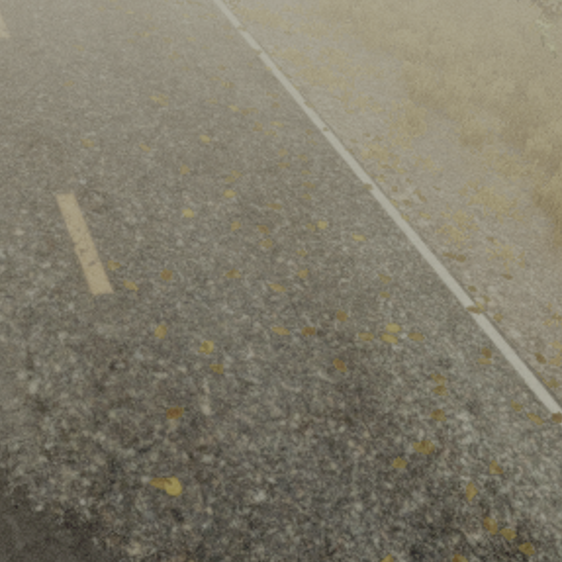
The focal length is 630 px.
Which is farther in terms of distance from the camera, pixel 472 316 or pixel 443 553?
pixel 472 316

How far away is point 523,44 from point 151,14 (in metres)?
6.96

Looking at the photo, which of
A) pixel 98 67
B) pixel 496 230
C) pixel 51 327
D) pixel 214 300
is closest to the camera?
pixel 51 327

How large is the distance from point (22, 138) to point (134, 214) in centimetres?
170

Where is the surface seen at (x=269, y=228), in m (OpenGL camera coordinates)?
(-0.09, 0.53, -7.01)

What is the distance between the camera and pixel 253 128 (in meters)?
8.58

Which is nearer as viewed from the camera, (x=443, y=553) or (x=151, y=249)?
(x=443, y=553)

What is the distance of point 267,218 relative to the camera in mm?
7139

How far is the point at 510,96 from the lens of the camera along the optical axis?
39.0 feet

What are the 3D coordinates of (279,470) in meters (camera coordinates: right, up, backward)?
(-0.01, -1.47, -4.66)

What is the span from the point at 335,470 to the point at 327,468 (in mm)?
64

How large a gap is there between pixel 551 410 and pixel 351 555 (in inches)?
106

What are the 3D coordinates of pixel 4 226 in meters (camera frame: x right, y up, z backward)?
(-2.55, 0.46, -6.30)

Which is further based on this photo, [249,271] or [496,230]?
[496,230]

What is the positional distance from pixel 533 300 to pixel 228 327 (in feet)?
12.4

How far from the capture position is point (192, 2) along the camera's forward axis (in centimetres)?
1139

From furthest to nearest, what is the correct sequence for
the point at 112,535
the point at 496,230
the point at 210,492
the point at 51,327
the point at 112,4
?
the point at 112,4 → the point at 496,230 → the point at 51,327 → the point at 210,492 → the point at 112,535

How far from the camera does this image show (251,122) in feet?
28.6

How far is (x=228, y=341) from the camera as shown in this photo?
5.60 meters

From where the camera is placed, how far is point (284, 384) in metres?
5.32

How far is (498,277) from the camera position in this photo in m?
7.45

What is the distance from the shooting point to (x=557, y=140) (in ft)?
34.2

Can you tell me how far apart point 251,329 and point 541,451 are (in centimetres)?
284
